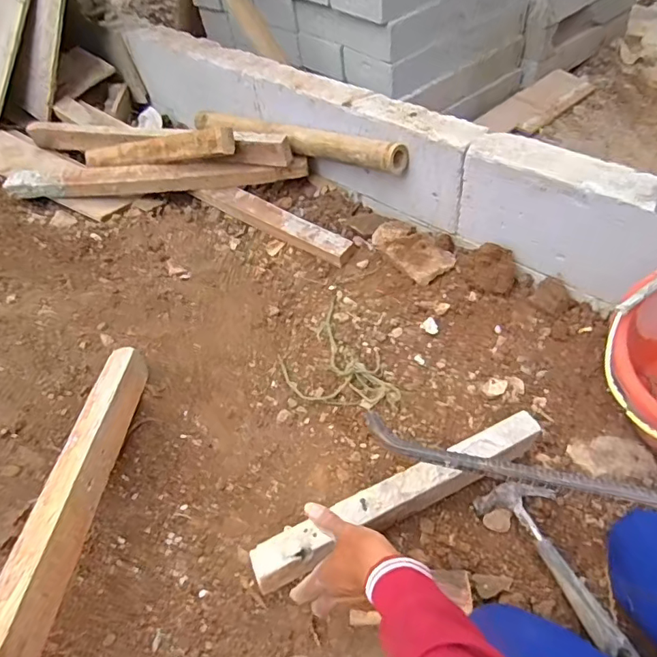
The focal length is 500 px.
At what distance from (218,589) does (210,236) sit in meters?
0.806

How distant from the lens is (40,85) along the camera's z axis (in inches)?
64.82

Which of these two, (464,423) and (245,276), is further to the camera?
(245,276)

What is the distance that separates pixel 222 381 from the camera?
0.826 metres

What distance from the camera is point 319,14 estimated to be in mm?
1535

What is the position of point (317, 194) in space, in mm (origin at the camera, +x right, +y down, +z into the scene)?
(-28, -341, 1290)

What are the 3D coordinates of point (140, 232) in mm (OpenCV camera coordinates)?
(-446, -228, 1221)

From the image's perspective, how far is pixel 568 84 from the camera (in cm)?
182.3

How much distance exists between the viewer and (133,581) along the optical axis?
606 mm

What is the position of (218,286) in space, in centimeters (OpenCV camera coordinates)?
(-22.7, -8.6, 105.0)

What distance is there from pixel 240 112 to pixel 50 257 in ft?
2.176

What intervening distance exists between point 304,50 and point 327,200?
2.449 feet

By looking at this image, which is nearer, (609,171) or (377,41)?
(609,171)

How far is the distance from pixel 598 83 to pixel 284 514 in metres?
1.960

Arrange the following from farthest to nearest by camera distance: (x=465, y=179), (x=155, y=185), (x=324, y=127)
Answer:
(x=155, y=185)
(x=324, y=127)
(x=465, y=179)

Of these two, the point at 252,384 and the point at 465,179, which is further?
the point at 465,179

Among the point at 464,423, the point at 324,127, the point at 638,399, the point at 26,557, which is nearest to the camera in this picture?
the point at 26,557

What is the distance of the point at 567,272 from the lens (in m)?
0.924

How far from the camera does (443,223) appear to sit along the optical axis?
1.084 meters

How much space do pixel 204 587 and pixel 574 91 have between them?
196.8 centimetres

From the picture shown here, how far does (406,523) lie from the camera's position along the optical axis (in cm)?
67.7

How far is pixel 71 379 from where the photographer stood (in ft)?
2.437

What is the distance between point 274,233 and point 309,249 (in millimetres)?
111
